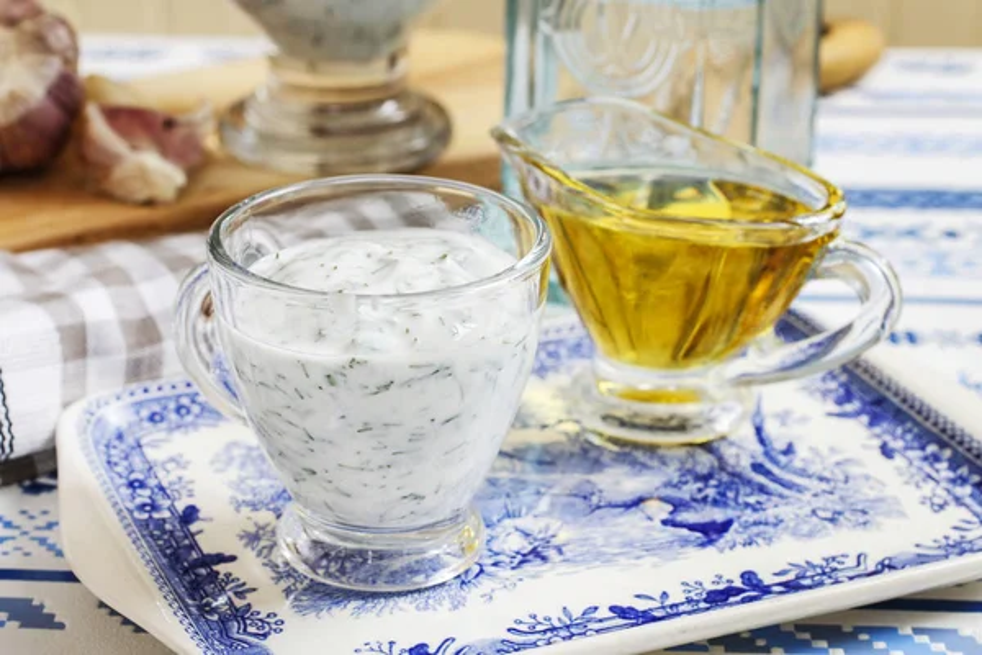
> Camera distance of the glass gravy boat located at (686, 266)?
The depth is 51.5 centimeters.
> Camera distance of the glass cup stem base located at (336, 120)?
The depth is 69.7 centimeters.
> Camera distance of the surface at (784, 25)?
The depth is 65.0 centimeters.
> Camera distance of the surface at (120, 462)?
The depth is 51.8 centimeters.
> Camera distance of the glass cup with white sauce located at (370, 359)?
The depth is 44.3 centimeters.
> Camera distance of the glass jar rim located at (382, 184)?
The depth is 50.3 centimeters.
